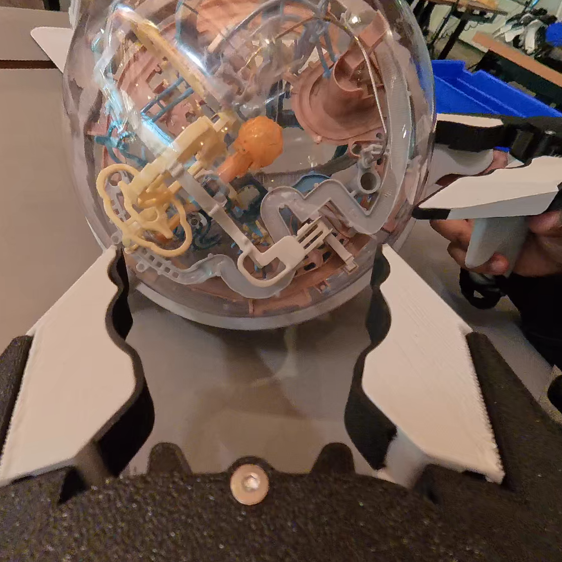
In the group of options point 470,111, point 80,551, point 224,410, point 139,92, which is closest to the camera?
point 80,551

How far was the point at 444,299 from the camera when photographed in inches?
13.34

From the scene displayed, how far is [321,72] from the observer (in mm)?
128

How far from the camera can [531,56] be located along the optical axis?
1.389 m

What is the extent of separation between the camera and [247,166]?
0.426ft

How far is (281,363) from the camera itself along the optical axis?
0.232 meters

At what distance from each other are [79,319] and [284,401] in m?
0.157

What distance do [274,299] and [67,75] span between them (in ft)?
0.448

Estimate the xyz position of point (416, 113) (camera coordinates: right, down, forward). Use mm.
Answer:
(55, -70, 142)

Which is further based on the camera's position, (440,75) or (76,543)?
(440,75)

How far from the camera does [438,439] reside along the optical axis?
0.066 metres

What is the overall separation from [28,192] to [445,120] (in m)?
0.318

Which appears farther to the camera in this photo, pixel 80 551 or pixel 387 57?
pixel 387 57

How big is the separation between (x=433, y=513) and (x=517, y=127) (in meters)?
0.263

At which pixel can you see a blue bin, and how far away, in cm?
(488,94), 59.7 cm

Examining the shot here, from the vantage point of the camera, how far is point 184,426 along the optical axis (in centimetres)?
18.5

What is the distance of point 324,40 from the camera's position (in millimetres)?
127

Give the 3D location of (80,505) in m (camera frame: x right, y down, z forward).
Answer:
(-0.030, 0.034, 0.047)

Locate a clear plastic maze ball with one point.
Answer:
[248, 115]
